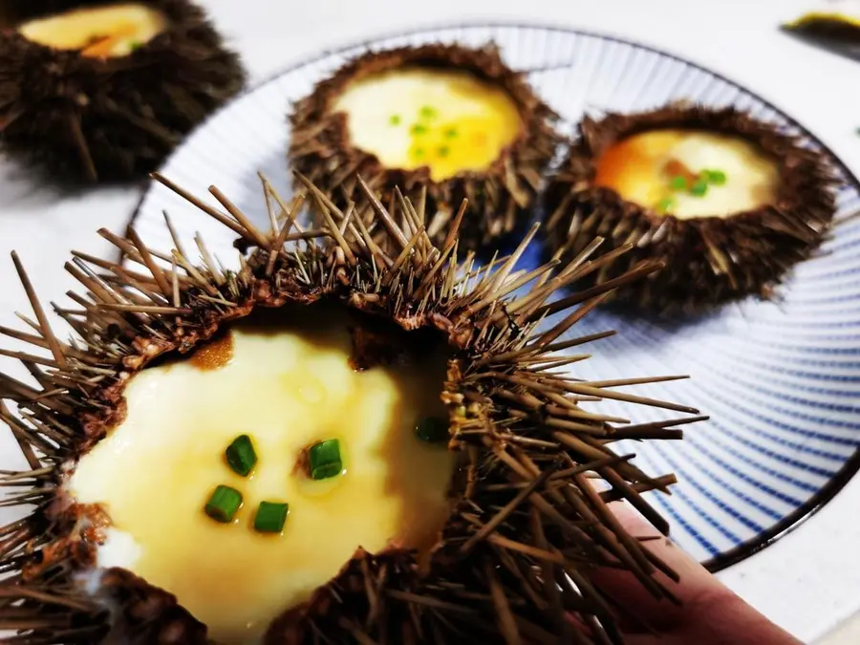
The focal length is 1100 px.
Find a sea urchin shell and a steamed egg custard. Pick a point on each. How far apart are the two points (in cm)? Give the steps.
Sea urchin shell: pixel (693, 241), depth ≈ 31.8 cm
Steamed egg custard: pixel (430, 120), depth ≈ 36.2 cm
Offset across the image ≈ 8.7 cm
Depth offset = 36.2 - 31.8 = 4.4 cm
Total distance = √(offset across the image² + depth offset²) = √(8.7² + 4.4²) = 9.7 cm
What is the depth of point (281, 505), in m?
0.23
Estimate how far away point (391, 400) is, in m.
0.24
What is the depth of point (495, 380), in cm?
23.0
